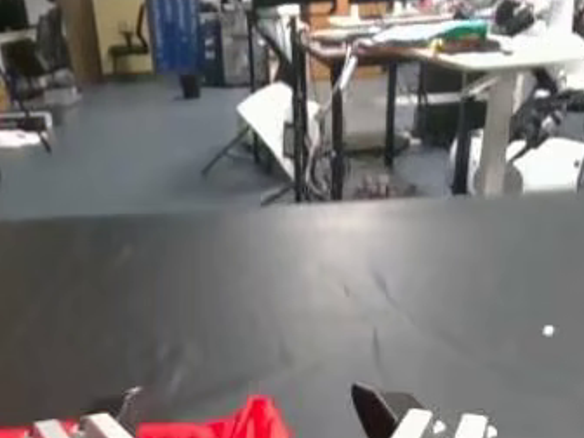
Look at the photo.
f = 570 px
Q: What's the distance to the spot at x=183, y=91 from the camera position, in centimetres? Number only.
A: 597.8
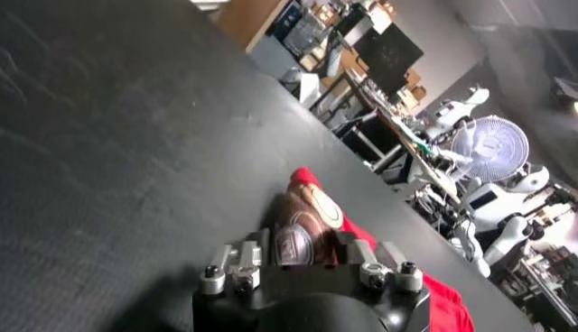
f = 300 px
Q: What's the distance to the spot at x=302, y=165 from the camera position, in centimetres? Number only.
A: 37.4
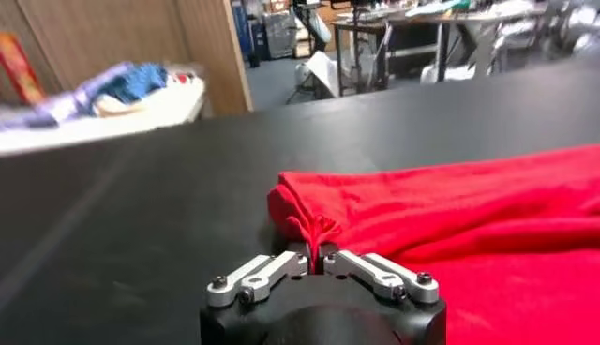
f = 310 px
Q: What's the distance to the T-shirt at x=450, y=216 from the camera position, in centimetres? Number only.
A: 23.0
